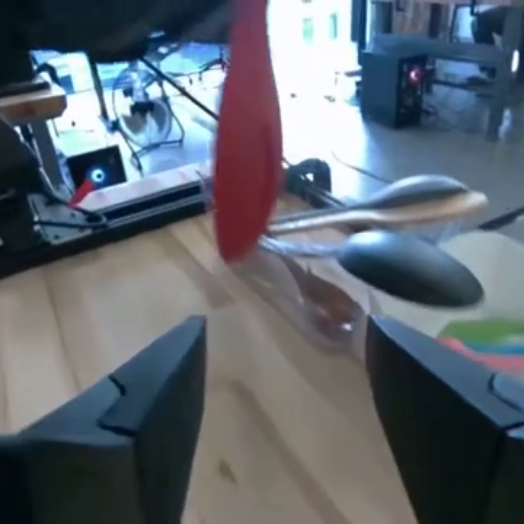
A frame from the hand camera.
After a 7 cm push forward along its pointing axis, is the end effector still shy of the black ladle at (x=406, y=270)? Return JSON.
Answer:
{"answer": true}
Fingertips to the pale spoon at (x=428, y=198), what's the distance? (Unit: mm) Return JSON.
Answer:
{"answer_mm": 316}
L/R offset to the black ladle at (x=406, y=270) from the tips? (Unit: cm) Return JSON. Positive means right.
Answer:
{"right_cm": 8.2}
